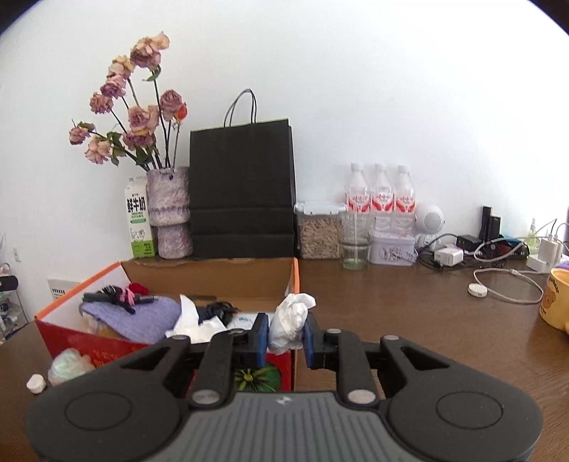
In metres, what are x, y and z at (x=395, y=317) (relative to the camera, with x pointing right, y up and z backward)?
(0.163, -0.090, -0.361)

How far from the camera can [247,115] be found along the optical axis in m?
0.620

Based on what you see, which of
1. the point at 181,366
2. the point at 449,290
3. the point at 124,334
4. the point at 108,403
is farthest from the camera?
the point at 449,290

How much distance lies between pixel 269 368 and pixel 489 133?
0.851m

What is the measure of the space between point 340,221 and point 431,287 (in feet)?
0.817

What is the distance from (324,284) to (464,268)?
1.132ft

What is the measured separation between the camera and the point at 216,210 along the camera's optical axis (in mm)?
613

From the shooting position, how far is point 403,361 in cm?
7.0

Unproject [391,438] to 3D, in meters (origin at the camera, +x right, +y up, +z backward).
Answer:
(0.021, -0.036, -0.040)

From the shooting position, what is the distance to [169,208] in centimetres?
61.7

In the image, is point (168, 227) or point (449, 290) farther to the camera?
point (168, 227)

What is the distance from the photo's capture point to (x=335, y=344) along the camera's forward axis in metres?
0.096

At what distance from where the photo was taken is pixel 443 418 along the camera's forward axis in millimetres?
42

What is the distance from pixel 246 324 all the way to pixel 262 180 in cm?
38.6

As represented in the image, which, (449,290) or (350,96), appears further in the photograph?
(350,96)

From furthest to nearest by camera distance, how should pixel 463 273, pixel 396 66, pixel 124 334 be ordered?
pixel 396 66 > pixel 463 273 > pixel 124 334

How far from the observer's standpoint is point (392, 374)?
0.072m

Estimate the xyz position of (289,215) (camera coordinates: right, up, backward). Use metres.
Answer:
(0.009, 0.093, -0.588)

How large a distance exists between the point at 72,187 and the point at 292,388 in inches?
42.57

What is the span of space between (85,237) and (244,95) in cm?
79.3

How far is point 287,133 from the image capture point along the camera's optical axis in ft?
1.737

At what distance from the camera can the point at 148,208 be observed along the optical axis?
66.0 centimetres

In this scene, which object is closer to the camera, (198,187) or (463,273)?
(463,273)
